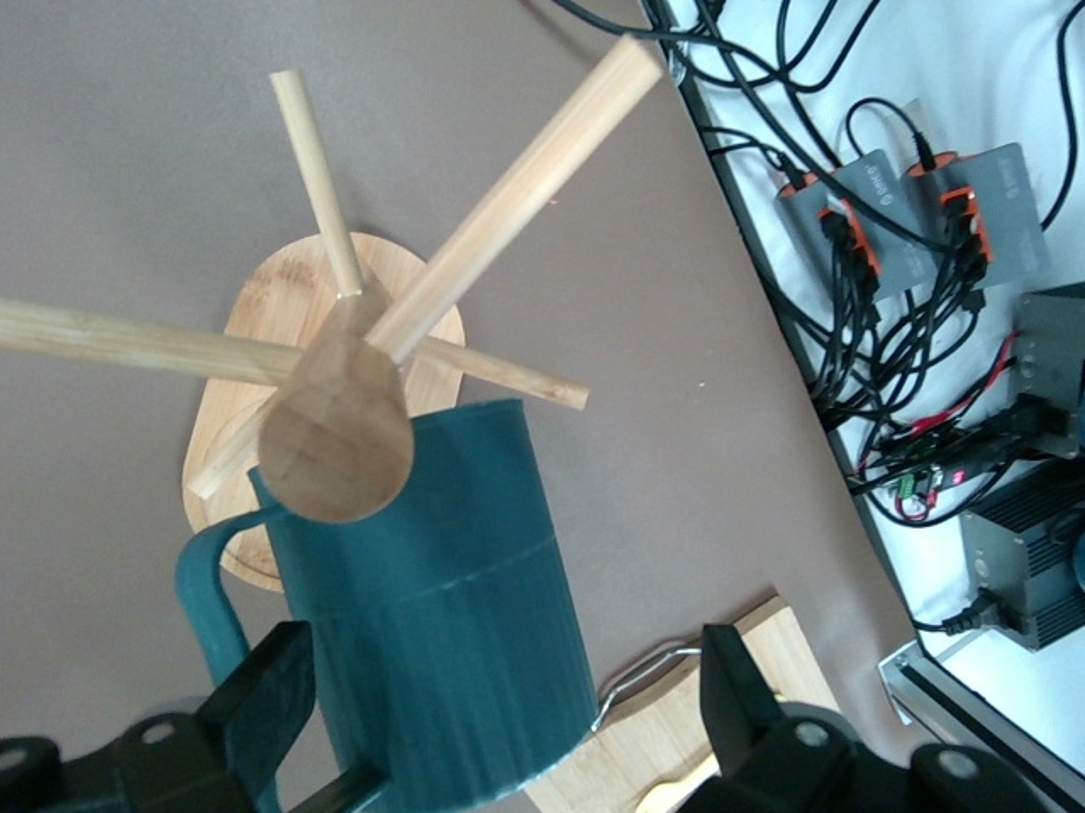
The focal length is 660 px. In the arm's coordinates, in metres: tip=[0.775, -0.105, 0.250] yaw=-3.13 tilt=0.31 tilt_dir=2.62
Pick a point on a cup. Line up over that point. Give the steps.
Cup: pixel (445, 593)
Spot straight below the gripper: (506, 662)
Gap right in the picture ≈ -0.015 m
Gap up in the picture ≈ 0.025 m
Picture right, in the arm's axes = (cos(yaw), sin(yaw)) = (cos(-3.13), sin(-3.13)) = (-1.000, -0.012)
Picture up, in the arm's axes = (-sin(yaw), cos(yaw)) = (0.012, -1.000)
Move = gap right × picture right + gap up × picture up = -0.015 × (-1.000, -0.012) + 0.025 × (0.012, -1.000) = (0.015, -0.025) m
Goal = tip + move = (0.775, -0.105) + (0.015, -0.025) = (0.790, -0.130) m
Distance to move = √(0.015² + (-0.025)²) = 0.029 m
Lined up already (within 0.02 m)? 0.029 ≥ 0.02, so no
